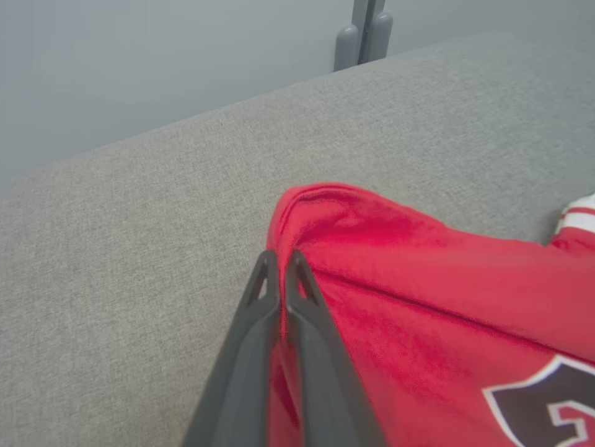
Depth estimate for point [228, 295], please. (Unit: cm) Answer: 17 cm
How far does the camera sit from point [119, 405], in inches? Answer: 6 in
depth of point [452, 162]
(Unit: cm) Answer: 22 cm
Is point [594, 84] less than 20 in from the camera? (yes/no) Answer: Yes
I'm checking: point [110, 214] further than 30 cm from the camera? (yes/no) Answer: No
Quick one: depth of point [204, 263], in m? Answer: 0.18 m
